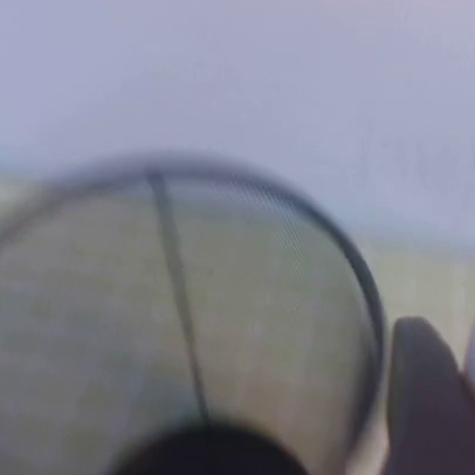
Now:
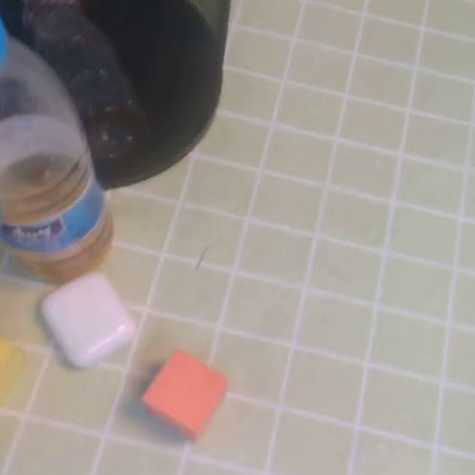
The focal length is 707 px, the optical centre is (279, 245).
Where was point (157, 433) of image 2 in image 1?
out of view
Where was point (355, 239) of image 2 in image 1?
out of view
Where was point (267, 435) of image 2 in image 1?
out of view
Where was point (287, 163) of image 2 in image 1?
out of view
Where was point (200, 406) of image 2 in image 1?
out of view
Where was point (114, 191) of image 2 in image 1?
out of view
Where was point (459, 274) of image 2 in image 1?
out of view
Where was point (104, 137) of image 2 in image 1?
out of view
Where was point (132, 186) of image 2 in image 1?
out of view
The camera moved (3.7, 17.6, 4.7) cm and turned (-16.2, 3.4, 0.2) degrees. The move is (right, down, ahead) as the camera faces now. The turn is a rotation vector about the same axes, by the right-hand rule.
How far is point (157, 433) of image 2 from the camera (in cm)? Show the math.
Match in image 1: out of view, so can't triangulate
Depth ≈ 46.6 cm
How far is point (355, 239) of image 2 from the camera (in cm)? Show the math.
Match in image 1: out of view, so can't triangulate
Depth ≈ 56.3 cm
